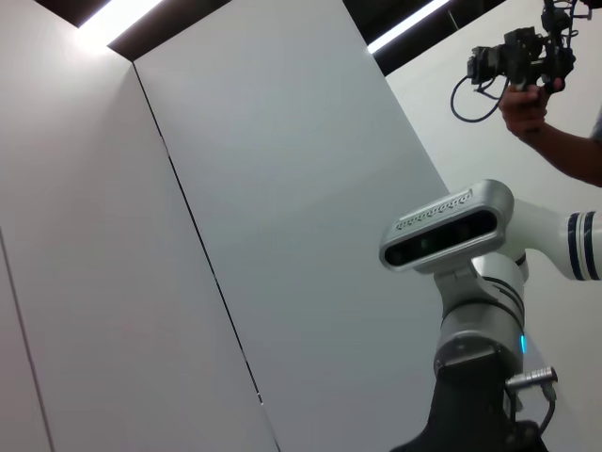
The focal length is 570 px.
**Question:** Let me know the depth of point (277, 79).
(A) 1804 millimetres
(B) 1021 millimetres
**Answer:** (B) 1021 millimetres

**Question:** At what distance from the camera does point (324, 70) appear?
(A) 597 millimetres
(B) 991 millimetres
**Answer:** (B) 991 millimetres

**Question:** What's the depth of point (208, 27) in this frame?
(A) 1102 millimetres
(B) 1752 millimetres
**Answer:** (A) 1102 millimetres

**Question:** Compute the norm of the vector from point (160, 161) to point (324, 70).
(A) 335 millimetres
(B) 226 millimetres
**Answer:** (A) 335 millimetres

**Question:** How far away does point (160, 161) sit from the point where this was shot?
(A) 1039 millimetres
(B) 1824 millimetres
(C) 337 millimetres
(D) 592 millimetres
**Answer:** (A) 1039 millimetres

